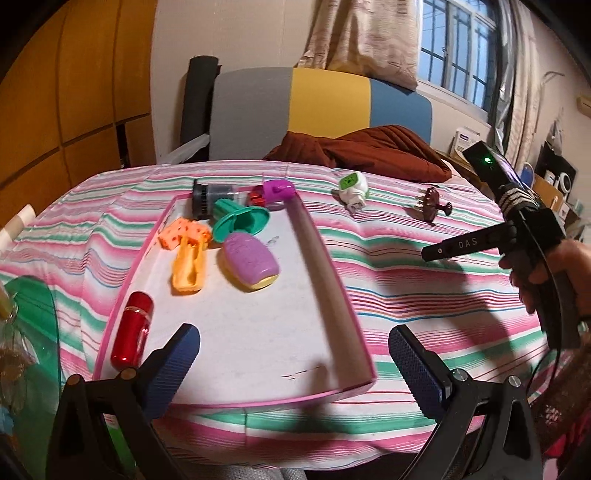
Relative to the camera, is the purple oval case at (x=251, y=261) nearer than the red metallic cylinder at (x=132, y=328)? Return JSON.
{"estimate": false}

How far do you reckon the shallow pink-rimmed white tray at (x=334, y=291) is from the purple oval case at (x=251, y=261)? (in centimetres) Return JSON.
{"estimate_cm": 7.6}

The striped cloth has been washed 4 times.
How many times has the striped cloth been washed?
4 times

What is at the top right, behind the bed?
A window with curtains

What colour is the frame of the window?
White

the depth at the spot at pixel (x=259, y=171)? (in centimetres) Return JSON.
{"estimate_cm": 45.3}

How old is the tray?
Can't tell from the photo

